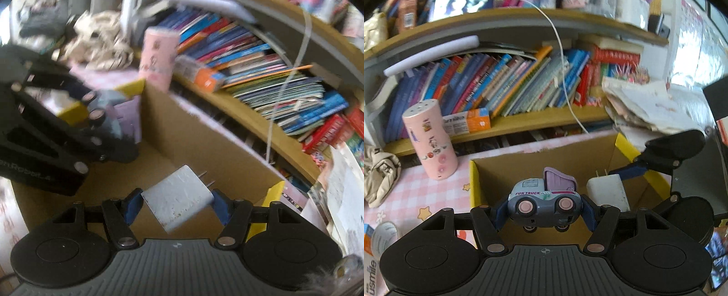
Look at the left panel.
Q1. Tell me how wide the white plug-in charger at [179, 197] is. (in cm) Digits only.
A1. 4.6

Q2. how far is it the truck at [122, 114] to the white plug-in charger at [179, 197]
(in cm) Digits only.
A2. 7.8

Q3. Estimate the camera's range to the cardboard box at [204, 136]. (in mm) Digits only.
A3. 212

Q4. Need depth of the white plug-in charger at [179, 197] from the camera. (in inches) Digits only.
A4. 5.0

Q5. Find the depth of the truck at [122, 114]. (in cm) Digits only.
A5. 12.5

